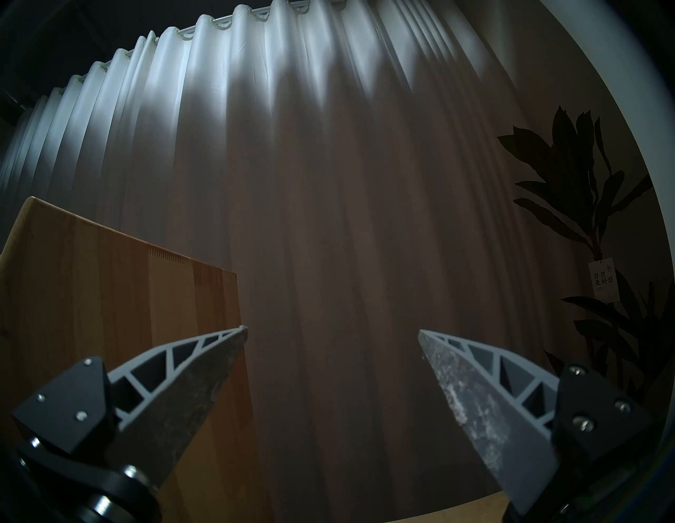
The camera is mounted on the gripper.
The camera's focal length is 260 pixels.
<question>How far away from the viewer does the surface at (501,155) sit? (Unit: m)</question>
<answer>0.935 m.</answer>
<question>Checking: how far is the surface at (160,156) from my camera right now? (Unit: m)</question>
<answer>1.013 m.</answer>
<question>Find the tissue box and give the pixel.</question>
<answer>I don't see any tissue box in this image.</answer>
